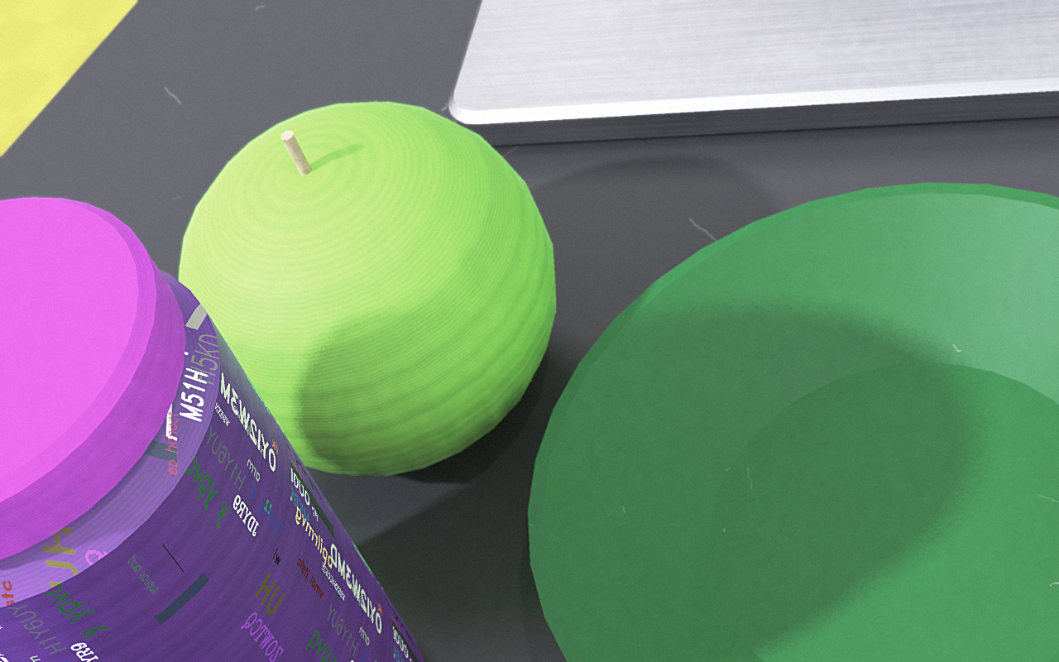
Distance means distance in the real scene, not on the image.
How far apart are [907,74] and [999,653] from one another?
5.80 inches

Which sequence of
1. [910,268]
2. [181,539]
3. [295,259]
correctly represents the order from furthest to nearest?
[910,268] → [295,259] → [181,539]

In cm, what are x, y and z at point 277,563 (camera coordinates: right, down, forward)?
(-4.2, 3.8, 32.4)

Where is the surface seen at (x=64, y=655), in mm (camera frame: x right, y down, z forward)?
(-72, 50, 303)

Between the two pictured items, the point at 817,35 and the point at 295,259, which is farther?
the point at 817,35

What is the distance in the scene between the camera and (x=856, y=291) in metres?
0.41

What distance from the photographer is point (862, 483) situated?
0.39m

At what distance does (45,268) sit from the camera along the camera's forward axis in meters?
0.31

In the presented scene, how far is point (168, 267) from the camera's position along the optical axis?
49.6 cm

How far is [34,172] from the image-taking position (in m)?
0.54

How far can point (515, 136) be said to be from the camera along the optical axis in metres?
0.48

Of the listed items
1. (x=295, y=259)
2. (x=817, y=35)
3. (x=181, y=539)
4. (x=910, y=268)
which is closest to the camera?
(x=181, y=539)

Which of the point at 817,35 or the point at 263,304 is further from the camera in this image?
the point at 817,35

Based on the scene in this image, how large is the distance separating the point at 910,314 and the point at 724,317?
0.04m

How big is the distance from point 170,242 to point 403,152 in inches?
5.08

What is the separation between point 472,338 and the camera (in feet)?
1.27

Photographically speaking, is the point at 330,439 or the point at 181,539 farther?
the point at 330,439

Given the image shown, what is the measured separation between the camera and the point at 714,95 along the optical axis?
1.518 feet

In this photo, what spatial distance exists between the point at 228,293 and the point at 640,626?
104 millimetres

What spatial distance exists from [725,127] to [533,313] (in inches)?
3.62

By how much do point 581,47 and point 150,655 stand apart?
227 mm

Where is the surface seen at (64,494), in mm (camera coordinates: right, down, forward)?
(-67, 24, 285)

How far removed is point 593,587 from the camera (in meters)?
0.38
